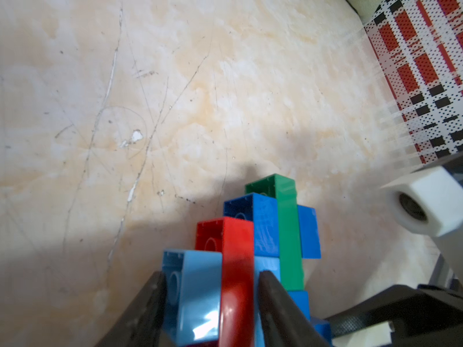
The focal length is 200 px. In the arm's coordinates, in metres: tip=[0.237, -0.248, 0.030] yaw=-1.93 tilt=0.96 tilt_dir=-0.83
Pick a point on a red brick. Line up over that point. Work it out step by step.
Red brick: at (233, 249)
Spot straight below the gripper: (211, 282)
Gap right in the image ≈ 0.005 m
Gap up in the image ≈ 0.014 m
Image right, in the arm's axes = (cos(yaw), sin(yaw)) = (cos(-1.93), sin(-1.93)) = (-0.352, -0.936)
Image up, in the arm's axes = (-sin(yaw), cos(yaw)) = (0.936, -0.352)
Move = gap right · image right + gap up · image up = 0.005 · (-0.352, -0.936) + 0.014 · (0.936, -0.352) = (0.011, -0.010) m
New position = tip + move = (0.237, -0.248) + (0.011, -0.010) = (0.248, -0.258) m
Length of the move = √(0.011² + (-0.010)²) = 0.015 m
Lined up before moving (within 0.02 m)? 0.015 < 0.02, so yes
